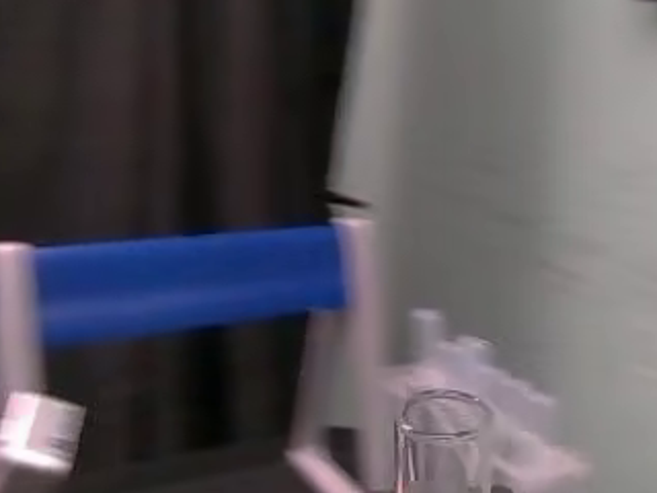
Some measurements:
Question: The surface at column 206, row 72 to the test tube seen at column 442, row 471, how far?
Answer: 111.4 centimetres

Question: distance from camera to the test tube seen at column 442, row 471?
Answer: 14.3 centimetres

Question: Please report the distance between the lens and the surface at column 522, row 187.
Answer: 96.0 centimetres

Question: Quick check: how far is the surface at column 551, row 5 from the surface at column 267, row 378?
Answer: 62.6 centimetres

